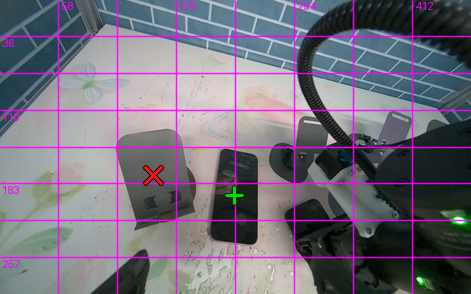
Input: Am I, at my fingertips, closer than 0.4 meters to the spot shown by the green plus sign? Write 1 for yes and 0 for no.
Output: 1
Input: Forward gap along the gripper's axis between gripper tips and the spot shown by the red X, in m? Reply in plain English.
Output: Something like 0.106 meters.
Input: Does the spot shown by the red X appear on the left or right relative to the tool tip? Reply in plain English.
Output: Left, I think.
